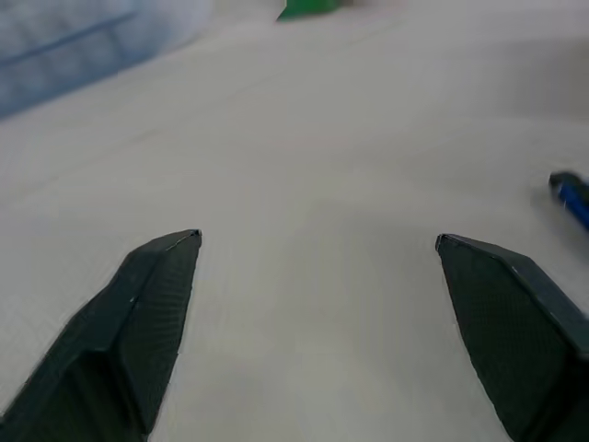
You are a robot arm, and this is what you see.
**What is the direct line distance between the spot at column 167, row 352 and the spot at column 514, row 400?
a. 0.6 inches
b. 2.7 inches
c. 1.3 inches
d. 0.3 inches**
b

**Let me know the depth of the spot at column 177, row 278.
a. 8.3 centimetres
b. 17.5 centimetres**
a

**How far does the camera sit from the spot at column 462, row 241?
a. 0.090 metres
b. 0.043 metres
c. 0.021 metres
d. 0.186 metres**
a

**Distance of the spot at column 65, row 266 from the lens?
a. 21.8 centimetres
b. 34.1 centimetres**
a

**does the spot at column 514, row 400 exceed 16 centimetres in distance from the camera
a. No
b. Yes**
a

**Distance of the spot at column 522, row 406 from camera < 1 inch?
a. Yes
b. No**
b

